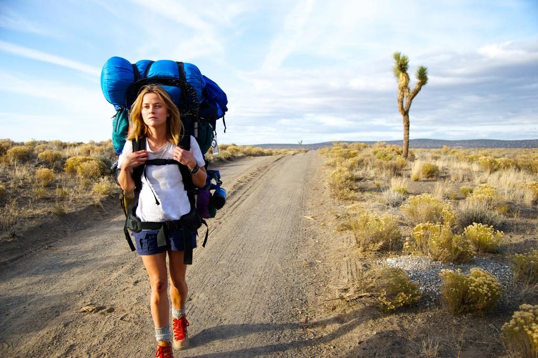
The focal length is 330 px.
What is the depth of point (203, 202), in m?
2.99
